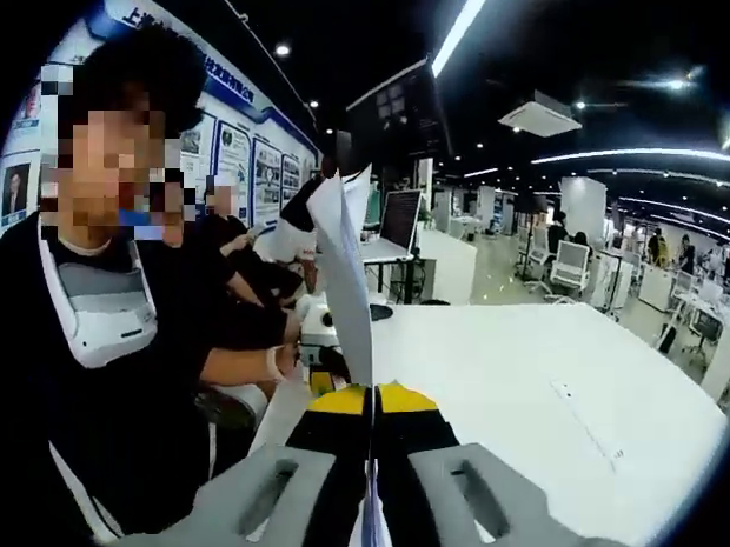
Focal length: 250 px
**Question:** What's the camera depth reading for pixel [475, 435]? Tell me briefly.
**Answer:** From the viewpoint of this photo, pixel [475, 435] is 0.266 m away.

**Question:** What's the camera depth reading for pixel [515, 426]? Tell me briefly.
**Answer:** From the viewpoint of this photo, pixel [515, 426] is 0.268 m away.

**Question:** What's the camera depth reading for pixel [403, 360]? Tell me briefly.
**Answer:** From the viewpoint of this photo, pixel [403, 360] is 0.330 m away.

**Question:** What's the camera depth reading for pixel [539, 418]? Tell me briefly.
**Answer:** From the viewpoint of this photo, pixel [539, 418] is 0.270 m away.

**Question:** What's the camera depth reading for pixel [258, 444]? Tell me briefly.
**Answer:** From the viewpoint of this photo, pixel [258, 444] is 0.246 m away.

